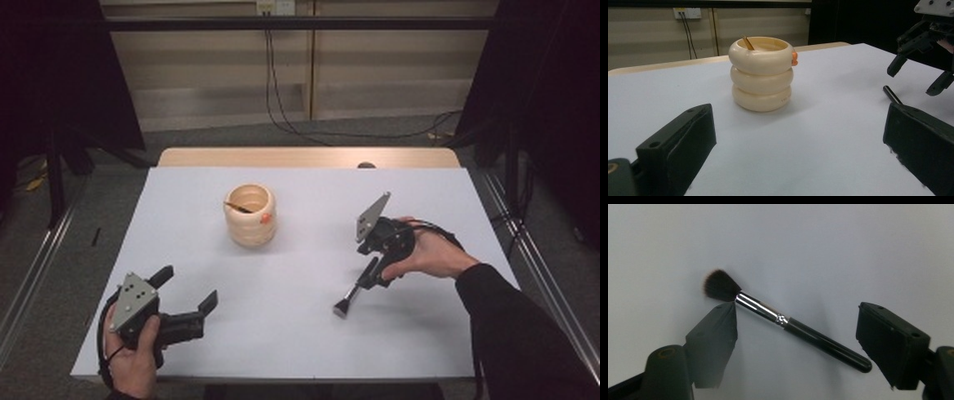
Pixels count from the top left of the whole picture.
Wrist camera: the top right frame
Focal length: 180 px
Question: How much distance separates the camera from the cup at [761, 74], in centimetres? Reply in plain English.
Answer: From where the picture was taken, the cup at [761, 74] is about 24.4 centimeters away.

Question: Before I do anything, I need to know how wide the cup at [761, 74] is. Measure in centimetres. Reply in plain English.
Answer: The real-world width of the cup at [761, 74] is close to 9.5 centimeters.

